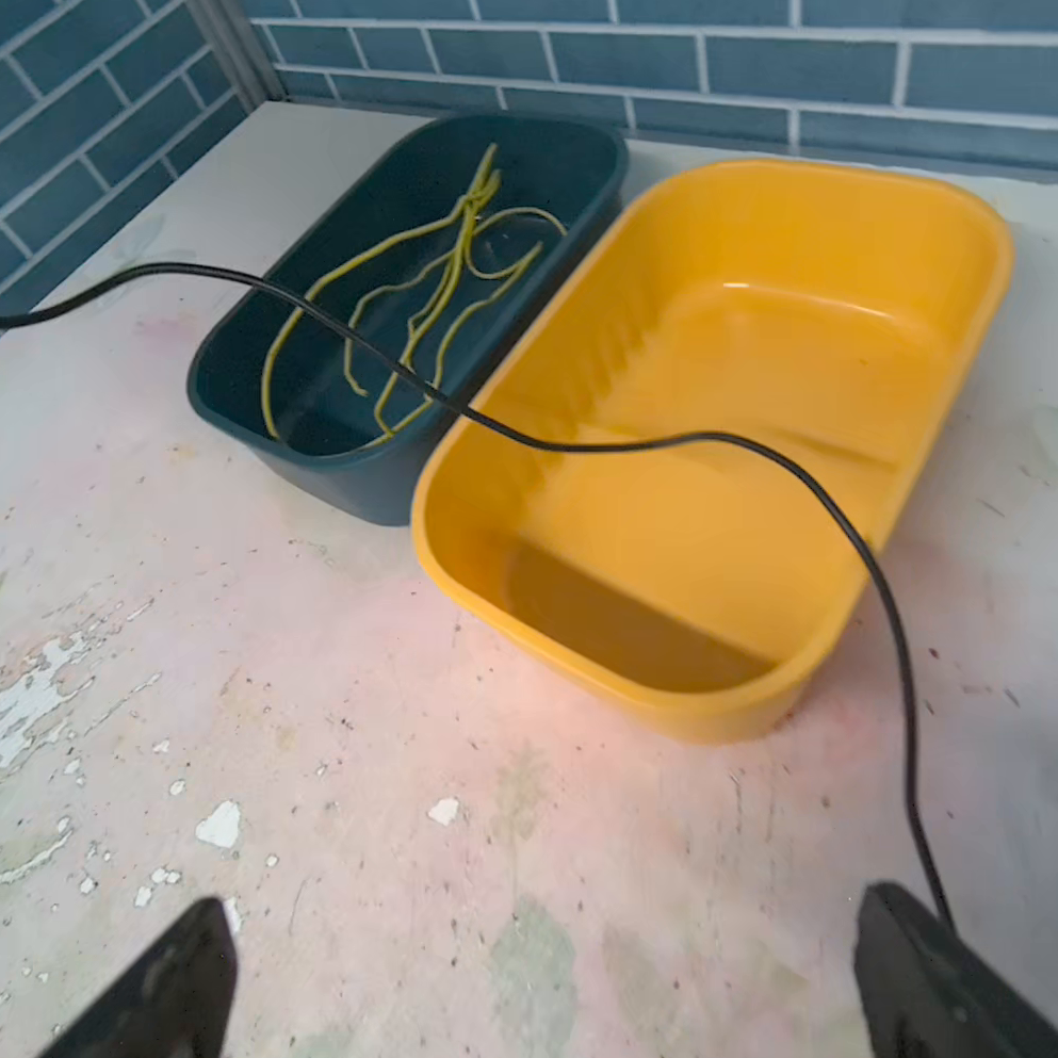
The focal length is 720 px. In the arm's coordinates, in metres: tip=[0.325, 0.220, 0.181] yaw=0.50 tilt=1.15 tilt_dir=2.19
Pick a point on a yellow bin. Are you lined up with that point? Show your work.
Yellow bin: at (778, 306)
Spot straight below the gripper: (672, 1036)
Gap right in the image ≈ 0.091 m
Gap up in the image ≈ 0.284 m
Image right, in the arm's axes = (cos(yaw), sin(yaw)) = (cos(0.50), sin(0.50)) = (0.878, 0.479)
Image up, in the arm's axes = (-sin(yaw), cos(yaw)) = (-0.479, 0.878)
Move = gap right × image right + gap up × image up = 0.091 × (0.878, 0.479) + 0.284 × (-0.479, 0.878) = (-0.056, 0.293) m
Goal = tip + move = (0.325, 0.220) + (-0.056, 0.293) = (0.269, 0.513) m
Length of the move = √((-0.056)² + 0.293²) = 0.298 m
Lined up (within 0.02 m)? 0.298 ≥ 0.02, so no
